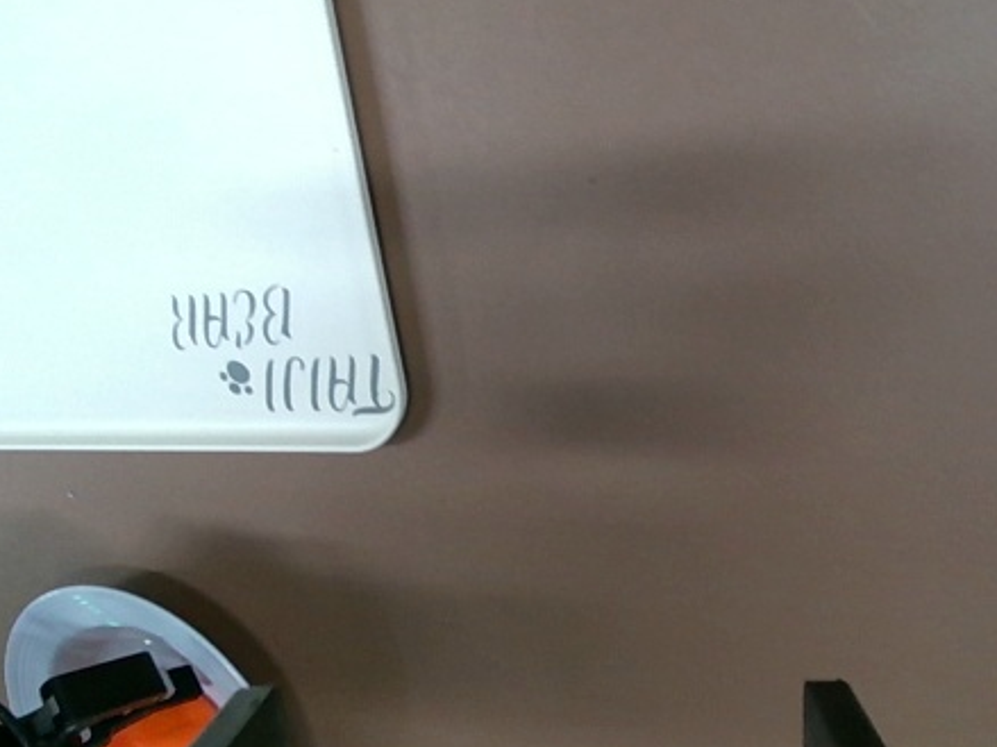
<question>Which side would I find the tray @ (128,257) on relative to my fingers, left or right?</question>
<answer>left</answer>
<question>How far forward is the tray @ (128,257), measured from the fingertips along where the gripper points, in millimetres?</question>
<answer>315 mm</answer>
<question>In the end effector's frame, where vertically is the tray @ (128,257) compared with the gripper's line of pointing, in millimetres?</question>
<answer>87 mm up</answer>
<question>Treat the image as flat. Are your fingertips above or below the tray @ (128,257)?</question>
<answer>below</answer>
